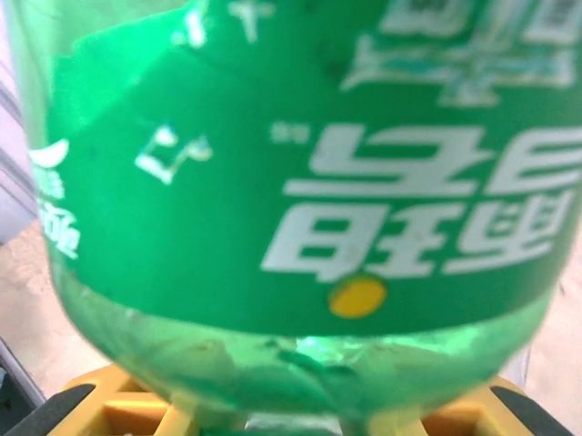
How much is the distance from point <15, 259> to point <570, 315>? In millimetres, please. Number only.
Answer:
742
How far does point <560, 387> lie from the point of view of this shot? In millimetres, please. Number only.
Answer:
292
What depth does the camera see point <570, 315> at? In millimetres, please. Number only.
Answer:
326
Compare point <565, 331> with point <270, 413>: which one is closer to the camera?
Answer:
point <270, 413>
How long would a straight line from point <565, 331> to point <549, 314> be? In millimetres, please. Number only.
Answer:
18
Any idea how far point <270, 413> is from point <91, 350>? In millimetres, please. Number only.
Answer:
457
